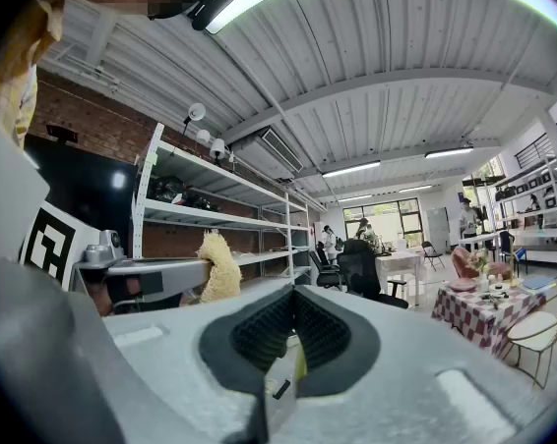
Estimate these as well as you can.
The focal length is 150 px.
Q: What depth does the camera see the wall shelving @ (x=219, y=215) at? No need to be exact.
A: about 50 inches
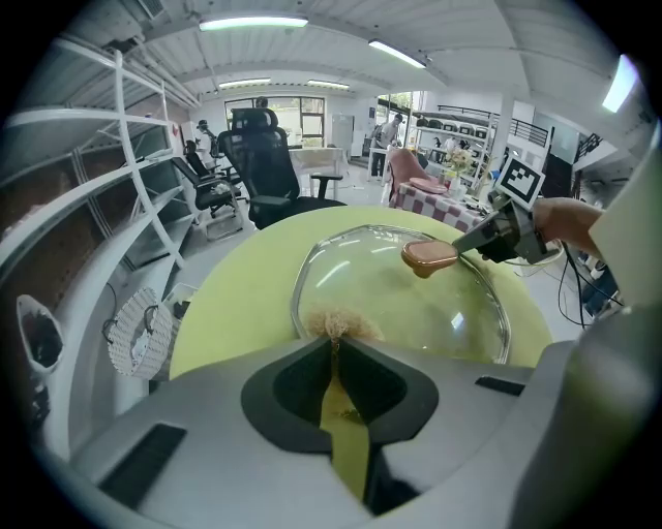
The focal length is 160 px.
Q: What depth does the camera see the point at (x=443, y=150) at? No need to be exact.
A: about 117 inches
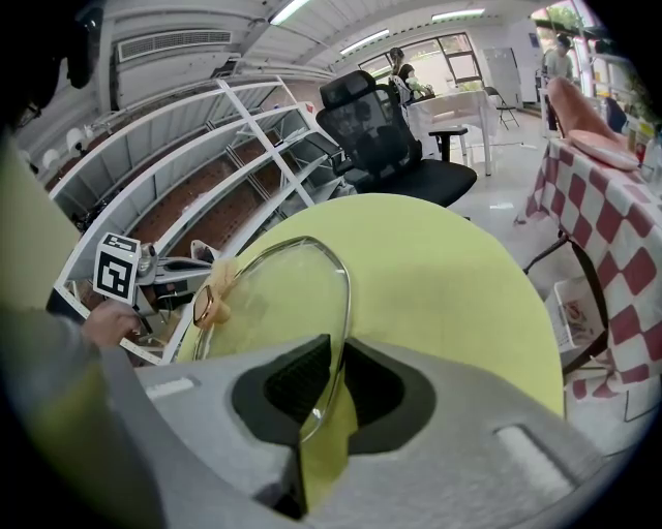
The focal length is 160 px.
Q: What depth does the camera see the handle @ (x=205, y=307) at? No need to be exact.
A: about 5 inches
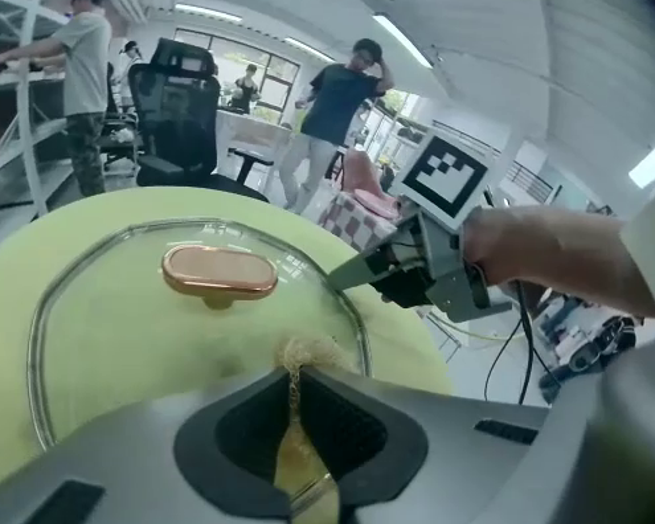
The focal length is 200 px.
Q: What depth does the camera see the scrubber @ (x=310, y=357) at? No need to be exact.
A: about 5 inches
